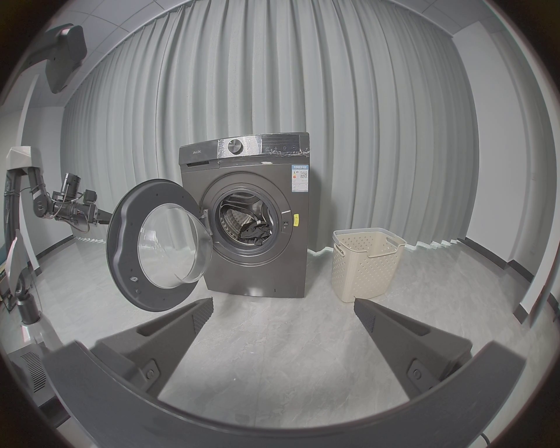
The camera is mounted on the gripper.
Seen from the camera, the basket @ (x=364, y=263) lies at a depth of 0.660 metres.
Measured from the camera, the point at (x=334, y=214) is 1.206 metres away.
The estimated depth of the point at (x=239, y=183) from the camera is 0.626 metres.
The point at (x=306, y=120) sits 0.991 metres from the camera.
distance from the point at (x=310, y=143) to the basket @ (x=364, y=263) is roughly 0.892 metres
